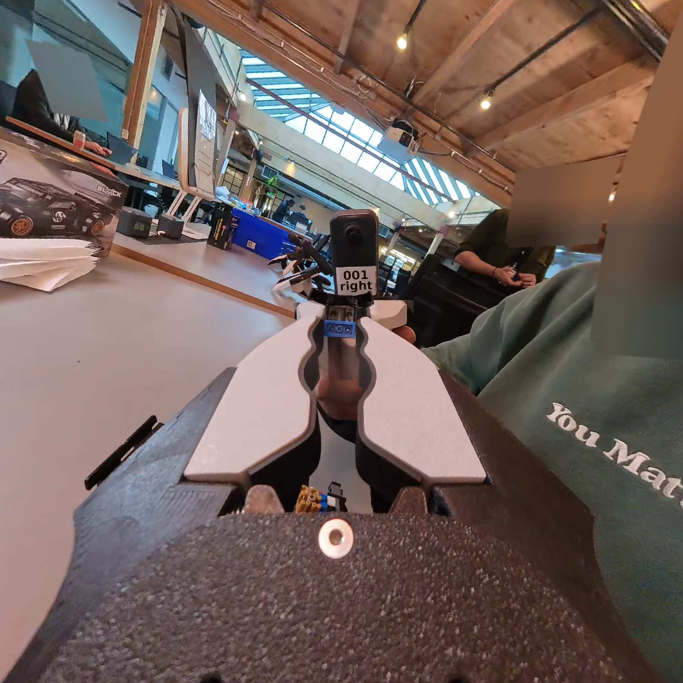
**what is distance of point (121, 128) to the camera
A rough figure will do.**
169 inches

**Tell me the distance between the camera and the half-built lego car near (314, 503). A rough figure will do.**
8 inches

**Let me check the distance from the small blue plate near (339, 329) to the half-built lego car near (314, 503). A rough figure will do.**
5 inches

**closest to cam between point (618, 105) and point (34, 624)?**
point (34, 624)

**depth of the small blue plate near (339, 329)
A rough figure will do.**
6 inches

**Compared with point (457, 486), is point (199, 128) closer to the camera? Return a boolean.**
false

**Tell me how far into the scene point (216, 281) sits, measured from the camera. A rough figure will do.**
26 inches

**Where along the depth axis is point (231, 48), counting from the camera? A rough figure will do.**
195 inches

